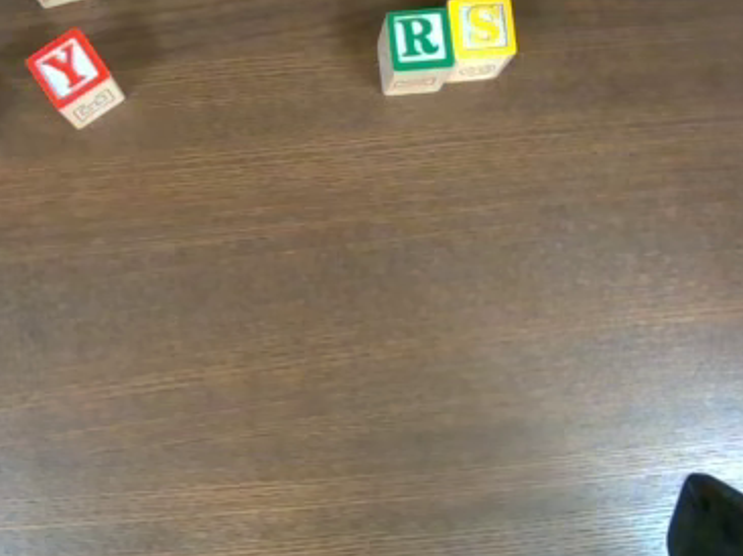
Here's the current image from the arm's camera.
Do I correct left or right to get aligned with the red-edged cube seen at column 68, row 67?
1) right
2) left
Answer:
2
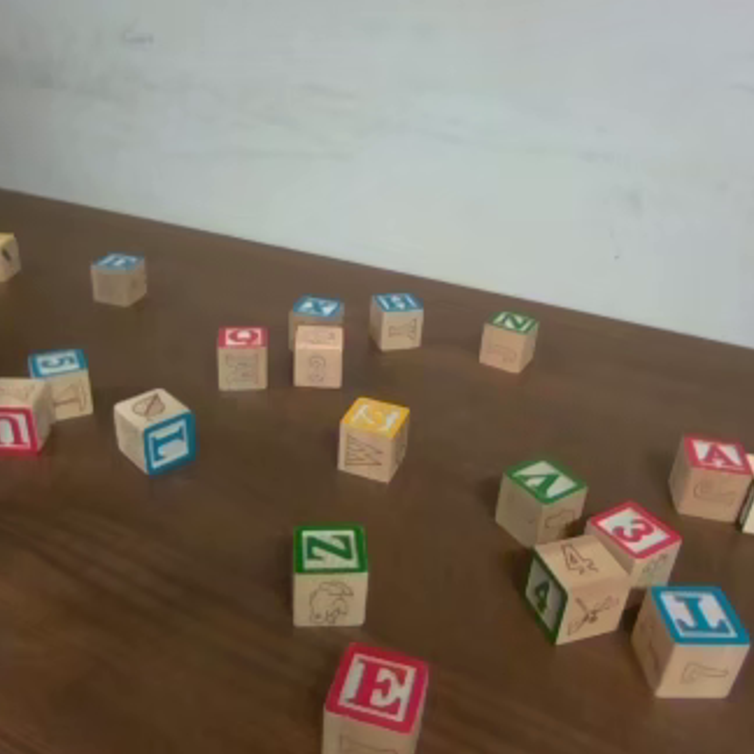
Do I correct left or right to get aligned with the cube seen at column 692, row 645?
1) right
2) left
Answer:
1
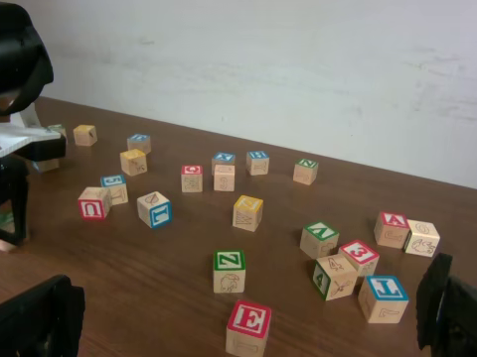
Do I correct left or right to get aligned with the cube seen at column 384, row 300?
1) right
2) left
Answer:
1
